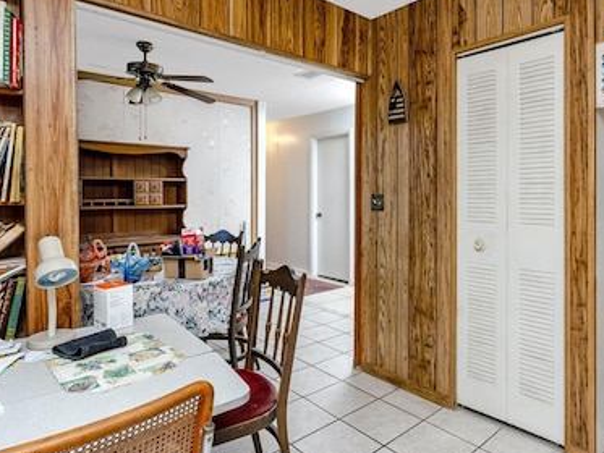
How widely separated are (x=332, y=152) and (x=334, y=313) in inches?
103

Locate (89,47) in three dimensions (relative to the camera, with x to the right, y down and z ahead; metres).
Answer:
(-1.87, -1.60, 3.97)

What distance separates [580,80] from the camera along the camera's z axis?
6.22 feet

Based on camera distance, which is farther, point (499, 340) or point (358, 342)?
point (358, 342)

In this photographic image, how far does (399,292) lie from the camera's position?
9.34ft

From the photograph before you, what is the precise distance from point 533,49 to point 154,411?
7.75 feet

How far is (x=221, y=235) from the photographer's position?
13.7ft

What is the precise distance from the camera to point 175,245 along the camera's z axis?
3579mm

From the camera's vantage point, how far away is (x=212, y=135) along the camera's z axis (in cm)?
566

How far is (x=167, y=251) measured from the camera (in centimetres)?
358

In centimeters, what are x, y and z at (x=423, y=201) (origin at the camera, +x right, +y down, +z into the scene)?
(81, -16, 266)

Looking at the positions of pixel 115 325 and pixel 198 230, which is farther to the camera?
pixel 198 230

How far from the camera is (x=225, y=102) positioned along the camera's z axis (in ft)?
18.7

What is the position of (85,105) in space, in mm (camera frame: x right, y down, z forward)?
(-2332, -1320, 4849)

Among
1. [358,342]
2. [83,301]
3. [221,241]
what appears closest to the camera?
[83,301]

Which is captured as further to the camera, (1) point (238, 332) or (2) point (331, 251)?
(2) point (331, 251)

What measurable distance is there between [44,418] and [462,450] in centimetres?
189

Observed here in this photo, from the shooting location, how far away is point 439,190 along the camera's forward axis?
8.41ft

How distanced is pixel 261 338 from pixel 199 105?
10.6 feet

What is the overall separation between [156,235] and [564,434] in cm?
469

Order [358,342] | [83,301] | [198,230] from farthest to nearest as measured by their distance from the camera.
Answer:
[198,230] → [358,342] → [83,301]

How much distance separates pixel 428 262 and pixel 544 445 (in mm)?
1172

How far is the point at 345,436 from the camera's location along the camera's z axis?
229 cm
